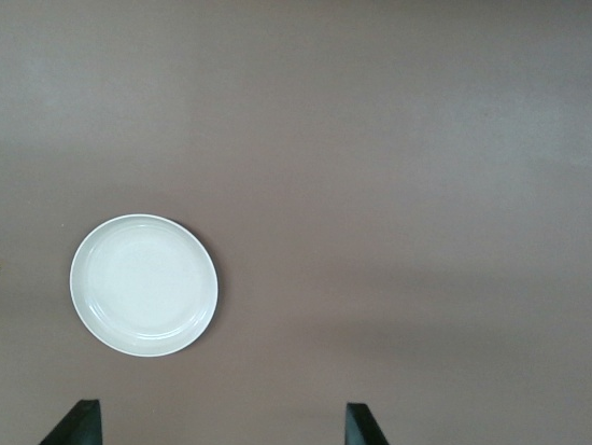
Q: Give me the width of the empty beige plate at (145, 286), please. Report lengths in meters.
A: Roughly 0.199 m.
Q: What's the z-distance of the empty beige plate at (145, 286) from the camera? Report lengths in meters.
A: Roughly 0.578 m.
